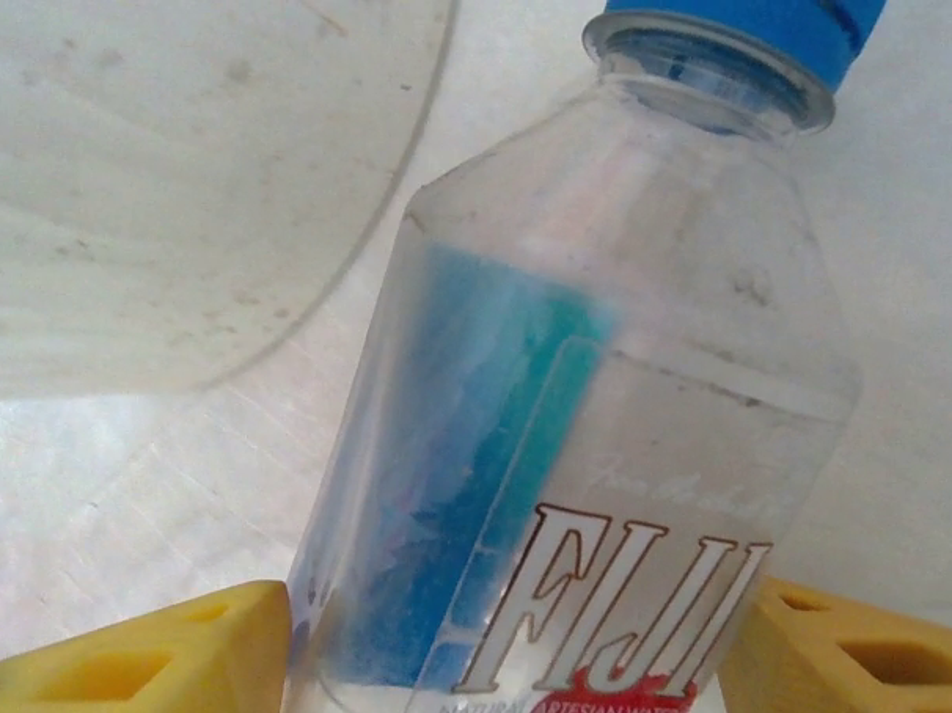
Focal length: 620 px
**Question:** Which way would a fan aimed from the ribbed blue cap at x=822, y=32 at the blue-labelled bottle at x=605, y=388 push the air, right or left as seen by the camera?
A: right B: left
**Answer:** B

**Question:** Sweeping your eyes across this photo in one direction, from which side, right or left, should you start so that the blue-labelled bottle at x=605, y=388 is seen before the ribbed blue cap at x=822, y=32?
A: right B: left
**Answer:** B

